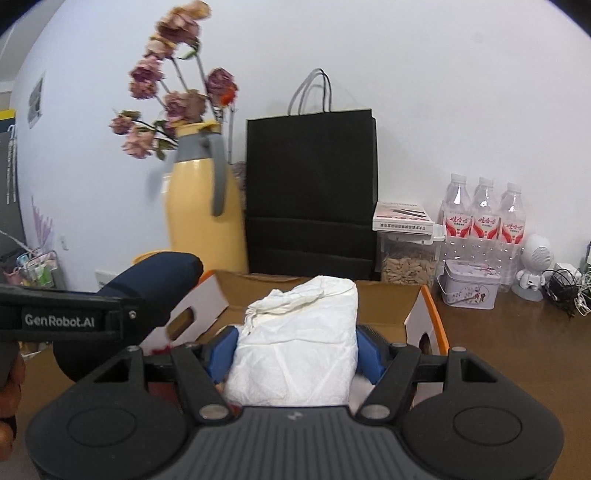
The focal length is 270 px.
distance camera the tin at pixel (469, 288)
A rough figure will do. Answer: About 0.41 meters
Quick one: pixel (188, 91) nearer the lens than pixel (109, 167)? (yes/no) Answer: Yes
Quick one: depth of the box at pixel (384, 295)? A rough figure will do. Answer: About 0.37 meters
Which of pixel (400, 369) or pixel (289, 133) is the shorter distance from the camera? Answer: Pixel (400, 369)
